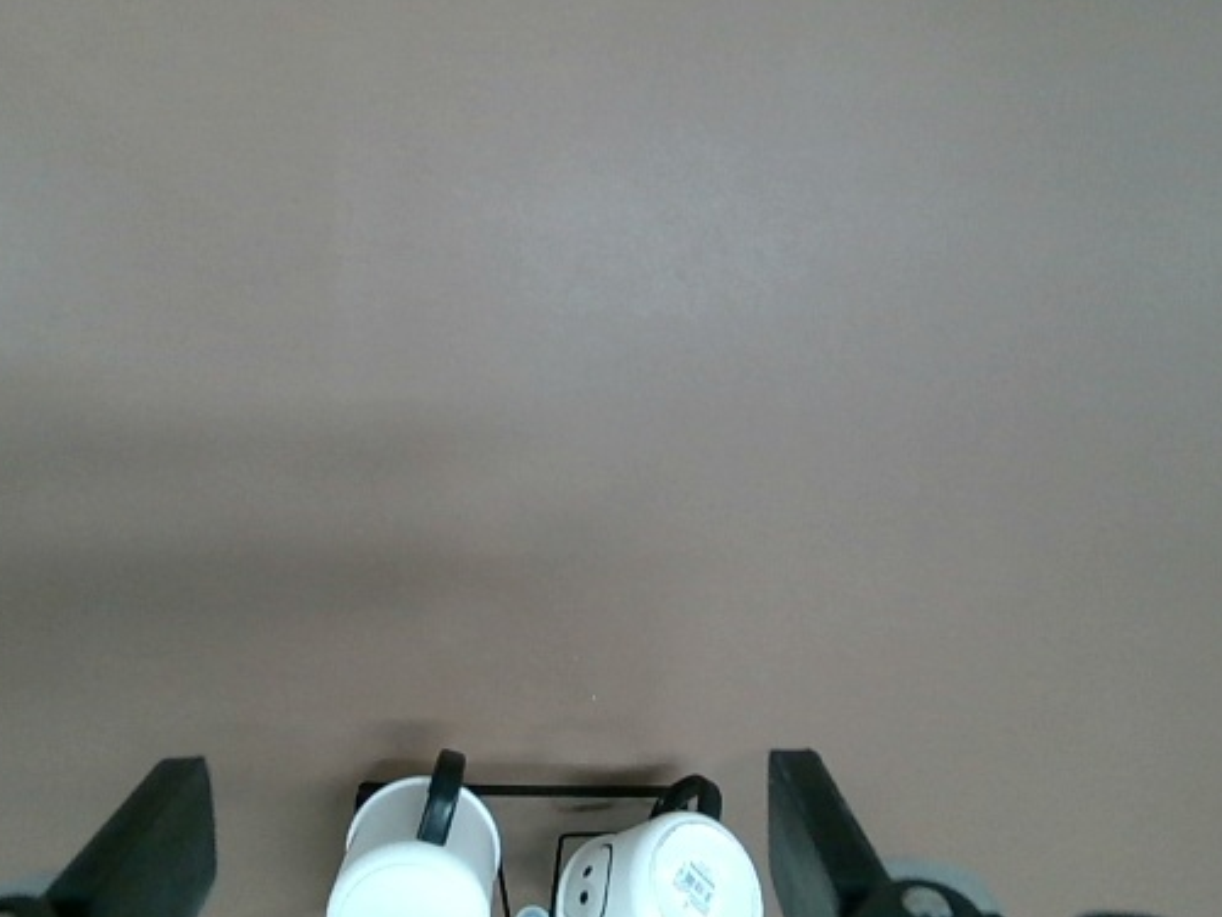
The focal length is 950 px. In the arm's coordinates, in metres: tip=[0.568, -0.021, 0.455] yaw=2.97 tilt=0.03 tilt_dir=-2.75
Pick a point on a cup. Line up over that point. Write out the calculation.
Cup: at (410, 898)
Where the gripper would land: (511, 448)
Offset right in the picture ≈ -0.053 m
Offset up in the picture ≈ -0.205 m
Picture right, in the arm's axes = (cos(yaw), sin(yaw)) = (cos(2.97), sin(2.97)) = (-0.985, 0.171)
Picture up, in the arm's axes = (-sin(yaw), cos(yaw)) = (-0.171, -0.985)
Move = offset right × picture right + offset up × picture up = -0.053 × (-0.985, 0.171) + (-0.205) × (-0.171, -0.985) = (0.087, 0.193) m
New position = tip + move = (0.568, -0.021) + (0.087, 0.193) = (0.655, 0.172) m
Length of the move = √(0.087² + 0.193²) = 0.212 m
Lined up before moving (within 0.02 m)? 0.212 ≥ 0.02, so no
